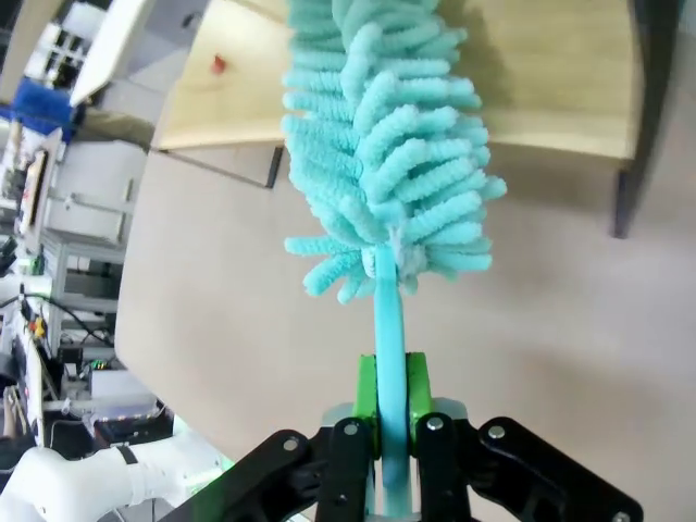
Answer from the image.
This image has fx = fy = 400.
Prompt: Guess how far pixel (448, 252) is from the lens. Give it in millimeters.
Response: 148 millimeters.

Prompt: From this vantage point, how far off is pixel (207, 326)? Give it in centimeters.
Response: 52.5 centimeters.

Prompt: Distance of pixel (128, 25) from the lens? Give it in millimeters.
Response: 1044 millimeters.

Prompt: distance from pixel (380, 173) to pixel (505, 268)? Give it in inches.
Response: 8.5 inches.

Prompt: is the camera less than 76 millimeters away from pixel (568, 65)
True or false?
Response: False.

